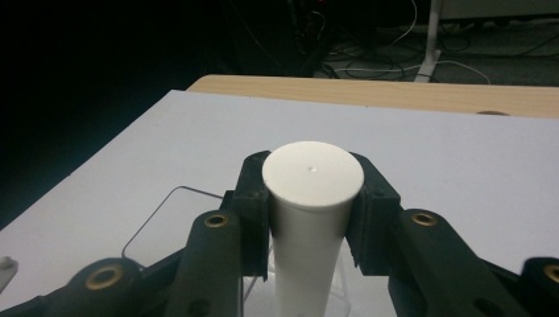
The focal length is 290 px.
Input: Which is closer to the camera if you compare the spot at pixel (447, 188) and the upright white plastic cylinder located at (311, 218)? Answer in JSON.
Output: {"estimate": "upright white plastic cylinder located at (311, 218)"}
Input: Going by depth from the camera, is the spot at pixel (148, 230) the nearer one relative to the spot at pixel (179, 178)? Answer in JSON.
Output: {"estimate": true}
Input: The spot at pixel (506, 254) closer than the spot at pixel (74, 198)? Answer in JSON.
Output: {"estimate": true}
